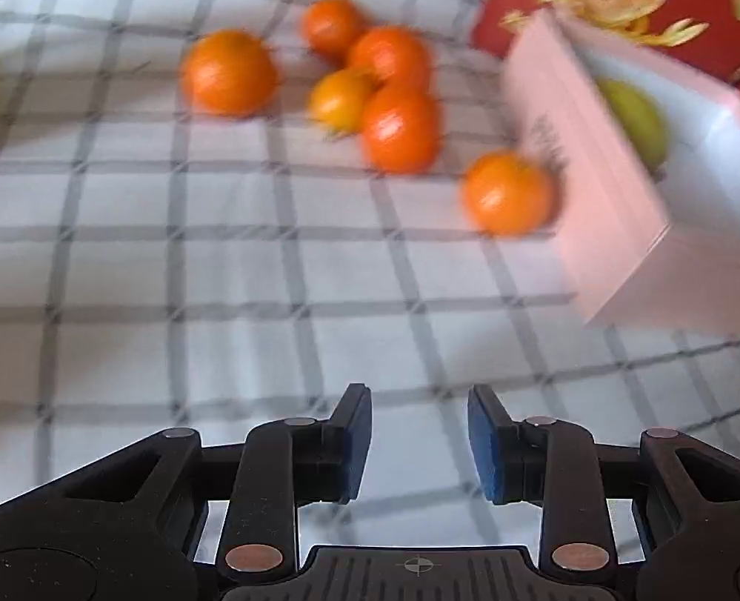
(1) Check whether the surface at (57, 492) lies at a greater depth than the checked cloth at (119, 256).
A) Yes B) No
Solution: B
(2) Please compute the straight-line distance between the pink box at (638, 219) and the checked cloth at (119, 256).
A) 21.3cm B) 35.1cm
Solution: A
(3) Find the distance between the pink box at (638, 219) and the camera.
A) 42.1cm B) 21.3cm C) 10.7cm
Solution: B
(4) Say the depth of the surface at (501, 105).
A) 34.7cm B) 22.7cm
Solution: A
